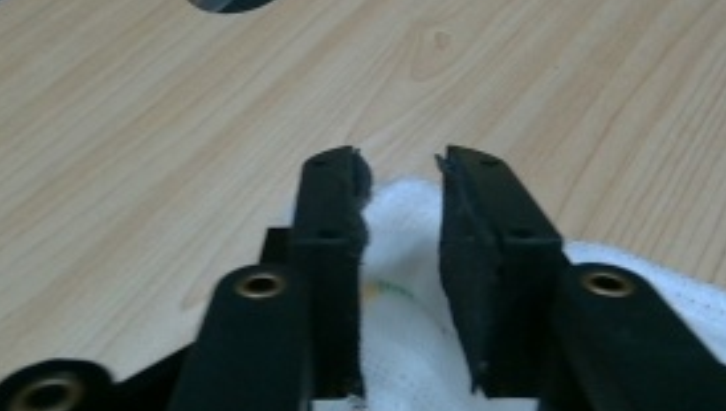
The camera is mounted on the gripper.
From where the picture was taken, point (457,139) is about 199 mm away.
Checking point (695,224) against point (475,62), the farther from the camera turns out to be point (475,62).
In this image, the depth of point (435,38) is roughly 227 mm.
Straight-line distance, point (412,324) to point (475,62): 112 mm.
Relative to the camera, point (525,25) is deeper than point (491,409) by 88 mm.
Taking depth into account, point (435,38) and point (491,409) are 145 mm apart.
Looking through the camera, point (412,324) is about 153 mm away.
